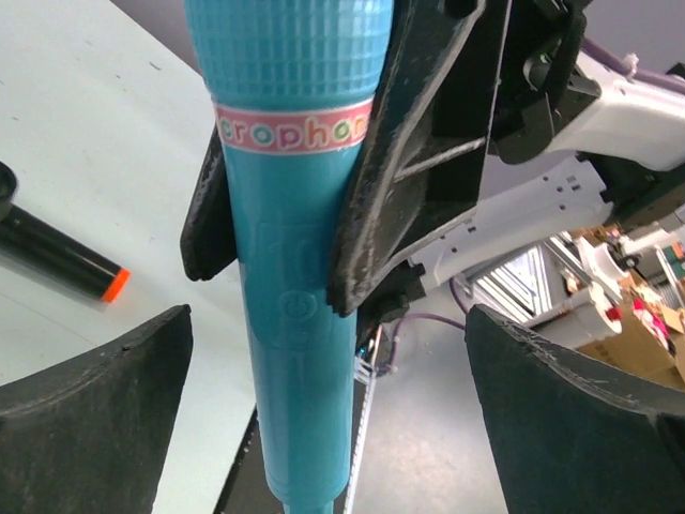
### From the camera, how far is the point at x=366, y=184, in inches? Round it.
4in from the camera.

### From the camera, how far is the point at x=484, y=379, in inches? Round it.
5in from the camera.

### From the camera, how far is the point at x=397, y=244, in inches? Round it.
5in from the camera.

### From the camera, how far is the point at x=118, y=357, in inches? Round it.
4in from the camera.

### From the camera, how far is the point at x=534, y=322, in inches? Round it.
33in from the camera.

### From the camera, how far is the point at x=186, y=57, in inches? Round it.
27in from the camera.

